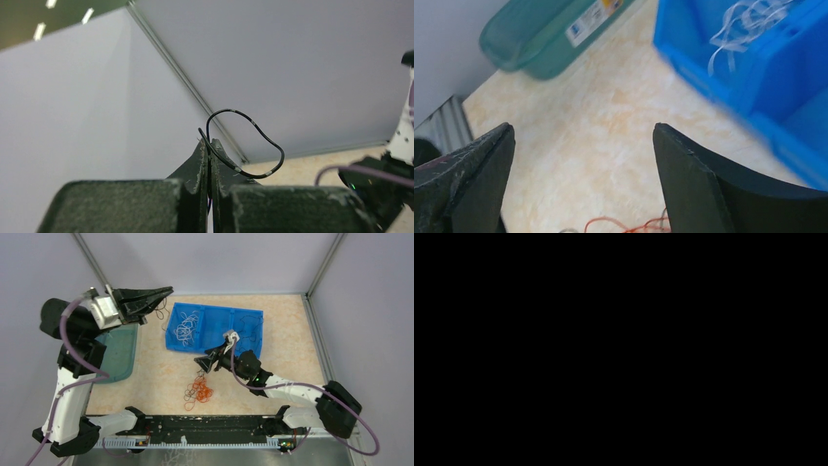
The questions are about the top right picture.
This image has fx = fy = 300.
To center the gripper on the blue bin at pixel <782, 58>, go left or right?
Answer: right
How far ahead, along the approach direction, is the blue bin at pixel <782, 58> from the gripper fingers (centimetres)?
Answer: about 9.8 cm
